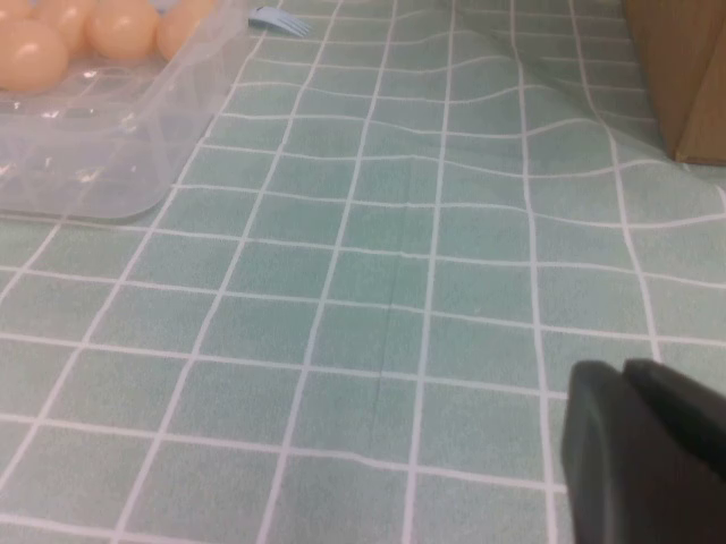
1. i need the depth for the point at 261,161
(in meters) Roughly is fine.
It's roughly 0.38 meters from the lens.
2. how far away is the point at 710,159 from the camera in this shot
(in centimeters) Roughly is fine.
37 centimeters.
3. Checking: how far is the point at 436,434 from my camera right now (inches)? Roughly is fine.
Looks like 10 inches.
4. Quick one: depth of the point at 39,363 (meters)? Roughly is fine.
It's 0.28 meters away.
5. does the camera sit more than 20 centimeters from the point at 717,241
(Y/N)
Y
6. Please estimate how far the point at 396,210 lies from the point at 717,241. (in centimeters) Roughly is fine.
Roughly 15 centimeters in a straight line.
